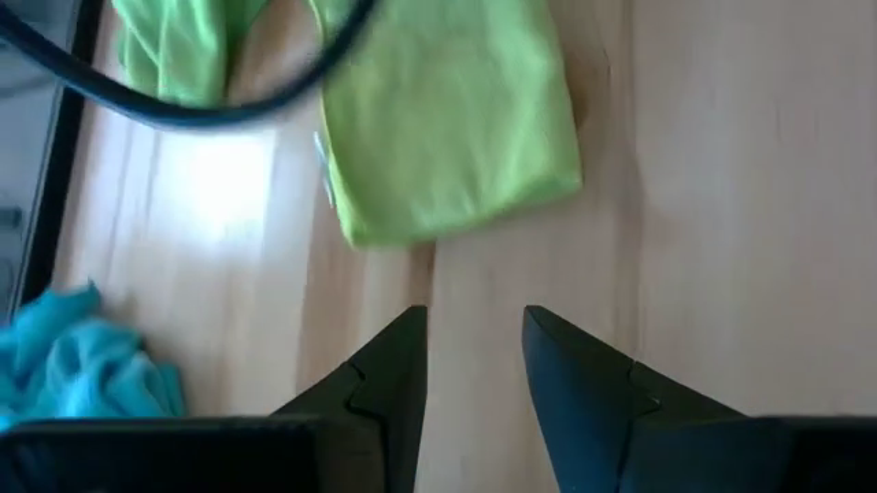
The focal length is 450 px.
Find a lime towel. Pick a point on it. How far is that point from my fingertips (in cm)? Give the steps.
Where the fingertips would meet: pixel (483, 328), depth ≈ 11.0 cm
Lime towel: pixel (452, 151), depth ≈ 21.6 cm
Ahead = object depth - fingertip depth = 21.6 - 11.0 = 10.6 cm
Right of the fingertips ≈ -0.5 cm
Down from the fingertips ≈ -6.7 cm
Straight-line distance = √(ahead² + right² + down²) = √(10.6² + (-0.5)² + (-6.7)²) = 12.5 cm
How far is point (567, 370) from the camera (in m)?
0.08
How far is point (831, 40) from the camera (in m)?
0.17
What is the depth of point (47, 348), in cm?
33.8
